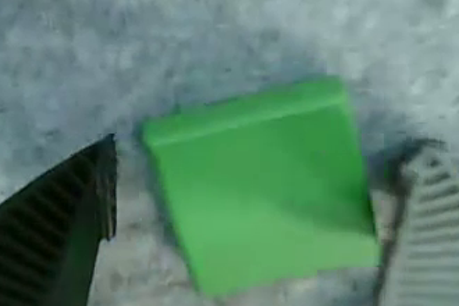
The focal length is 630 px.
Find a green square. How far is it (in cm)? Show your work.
Location: (260, 171)
Opposite edges: (170, 215), (364, 167)
Apparent span = sqrt((364 - 170)^2 + (215 - 167)^2) = 200 px
Actual span: about 3.3 cm
Distance = focal length * actual span / apparent span = 630 * 3.3 / 200 = 10.4 cm
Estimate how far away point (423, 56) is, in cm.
10.5
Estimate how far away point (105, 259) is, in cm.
12.3
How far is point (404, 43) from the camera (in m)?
0.10
